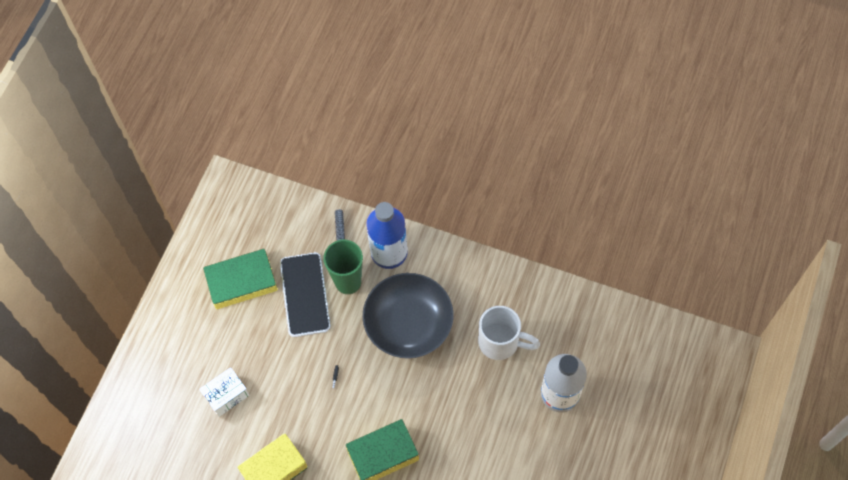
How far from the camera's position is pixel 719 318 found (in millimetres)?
2717

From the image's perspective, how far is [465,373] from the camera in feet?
6.688

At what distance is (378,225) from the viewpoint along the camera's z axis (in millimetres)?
1995

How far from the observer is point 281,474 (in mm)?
1937

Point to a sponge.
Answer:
(382,451)

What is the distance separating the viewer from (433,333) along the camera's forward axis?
6.761ft

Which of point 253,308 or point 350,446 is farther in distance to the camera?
point 253,308

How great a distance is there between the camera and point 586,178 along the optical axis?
2.867 meters

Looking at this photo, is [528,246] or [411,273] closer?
[411,273]

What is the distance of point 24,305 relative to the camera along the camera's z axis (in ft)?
6.996

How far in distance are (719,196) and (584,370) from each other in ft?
3.505

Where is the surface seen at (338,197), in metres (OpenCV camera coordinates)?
(-0.153, -0.076, 2.178)

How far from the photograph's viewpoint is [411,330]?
2.067 metres

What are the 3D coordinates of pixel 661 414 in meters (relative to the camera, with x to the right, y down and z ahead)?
(0.392, 0.288, 2.003)

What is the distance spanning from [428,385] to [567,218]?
0.907 m

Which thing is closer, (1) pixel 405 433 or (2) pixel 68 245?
(1) pixel 405 433

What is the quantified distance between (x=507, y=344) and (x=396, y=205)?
926mm

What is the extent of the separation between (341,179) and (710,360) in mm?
1133
